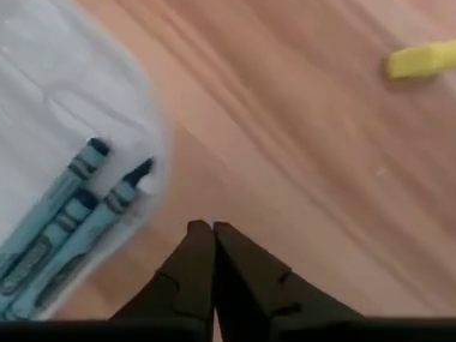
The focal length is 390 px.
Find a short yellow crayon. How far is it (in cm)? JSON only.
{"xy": [432, 58], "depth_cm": 13.9}
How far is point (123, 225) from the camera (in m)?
0.151
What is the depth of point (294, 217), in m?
0.148
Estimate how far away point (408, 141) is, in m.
0.143
